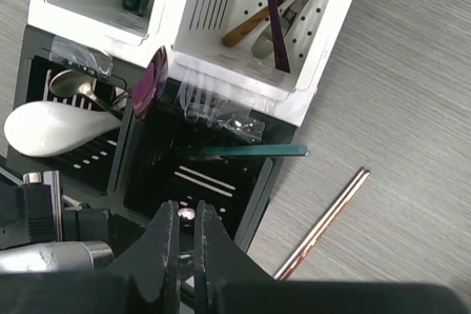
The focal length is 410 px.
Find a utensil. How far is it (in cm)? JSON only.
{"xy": [42, 129], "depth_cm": 27.3}
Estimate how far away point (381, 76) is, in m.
0.325
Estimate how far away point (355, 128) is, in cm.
34.2
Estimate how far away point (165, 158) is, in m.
0.342
